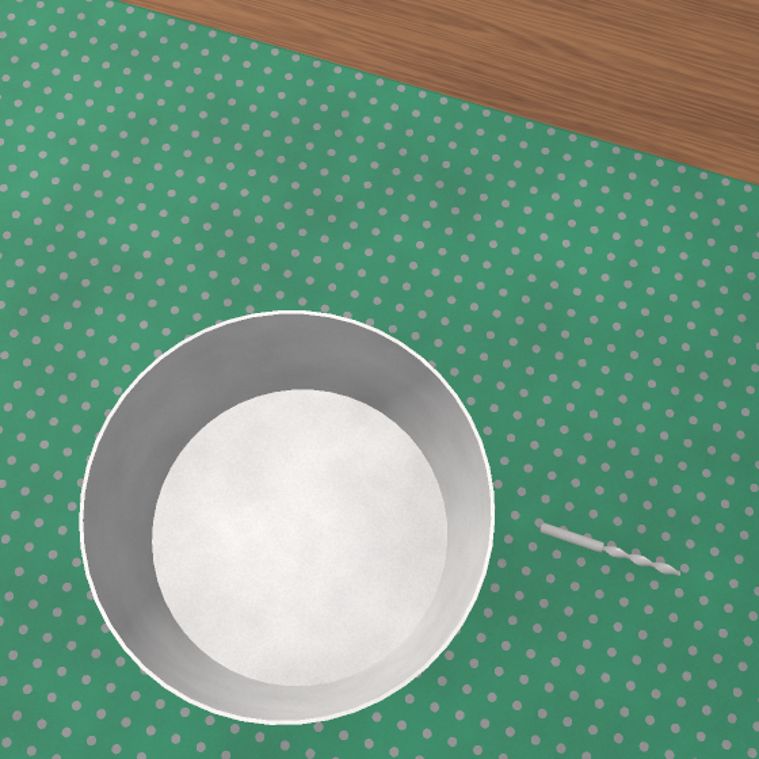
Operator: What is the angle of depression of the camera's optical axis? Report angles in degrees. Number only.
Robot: 75
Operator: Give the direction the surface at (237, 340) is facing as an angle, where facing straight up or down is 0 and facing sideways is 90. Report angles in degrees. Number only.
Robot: 87
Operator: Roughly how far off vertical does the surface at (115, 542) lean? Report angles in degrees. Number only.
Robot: 6
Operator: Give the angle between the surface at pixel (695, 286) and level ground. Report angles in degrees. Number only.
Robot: 0
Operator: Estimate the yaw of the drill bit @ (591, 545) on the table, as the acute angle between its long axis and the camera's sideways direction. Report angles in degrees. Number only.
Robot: 19
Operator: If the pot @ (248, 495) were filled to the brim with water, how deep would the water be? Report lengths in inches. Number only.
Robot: 2.6
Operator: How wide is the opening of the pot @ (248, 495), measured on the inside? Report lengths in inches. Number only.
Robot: 4.9
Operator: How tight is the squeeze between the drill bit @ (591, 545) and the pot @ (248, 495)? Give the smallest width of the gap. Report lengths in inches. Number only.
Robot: 1.3
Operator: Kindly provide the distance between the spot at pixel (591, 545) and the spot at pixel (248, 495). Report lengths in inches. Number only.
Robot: 5.0
